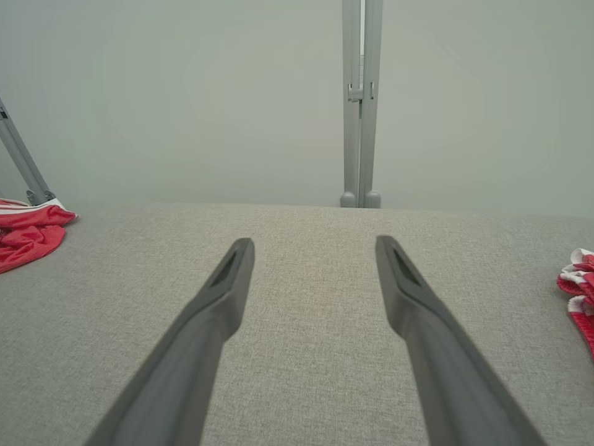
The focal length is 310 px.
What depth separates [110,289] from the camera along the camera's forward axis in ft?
1.116

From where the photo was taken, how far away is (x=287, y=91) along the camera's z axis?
25.95 inches

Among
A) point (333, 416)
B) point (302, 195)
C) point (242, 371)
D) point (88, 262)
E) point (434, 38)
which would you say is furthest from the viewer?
point (302, 195)

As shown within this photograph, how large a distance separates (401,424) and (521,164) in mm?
660

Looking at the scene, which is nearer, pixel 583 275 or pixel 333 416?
pixel 333 416

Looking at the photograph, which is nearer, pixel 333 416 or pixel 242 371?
pixel 333 416

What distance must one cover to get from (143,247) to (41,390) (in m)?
0.189

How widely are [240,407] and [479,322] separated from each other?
21.5 cm

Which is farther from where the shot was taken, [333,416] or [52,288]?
[52,288]

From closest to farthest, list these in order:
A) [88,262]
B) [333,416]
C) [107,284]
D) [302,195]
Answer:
[333,416] → [107,284] → [88,262] → [302,195]

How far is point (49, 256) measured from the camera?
41.1cm

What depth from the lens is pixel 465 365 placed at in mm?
61

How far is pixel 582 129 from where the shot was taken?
1.907 feet

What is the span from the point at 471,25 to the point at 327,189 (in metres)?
0.434

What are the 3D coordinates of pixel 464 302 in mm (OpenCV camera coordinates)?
(159, 76, 286)

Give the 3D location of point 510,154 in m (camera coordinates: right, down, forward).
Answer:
(0.460, -0.147, 0.637)

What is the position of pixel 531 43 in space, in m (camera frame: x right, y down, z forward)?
(0.429, -0.328, 0.528)

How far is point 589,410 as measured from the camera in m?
0.200

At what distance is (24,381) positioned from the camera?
25.9cm

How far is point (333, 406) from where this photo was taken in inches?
8.56

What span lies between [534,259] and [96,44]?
915 mm

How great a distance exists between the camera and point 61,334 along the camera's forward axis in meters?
0.295

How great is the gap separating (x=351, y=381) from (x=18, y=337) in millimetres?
326
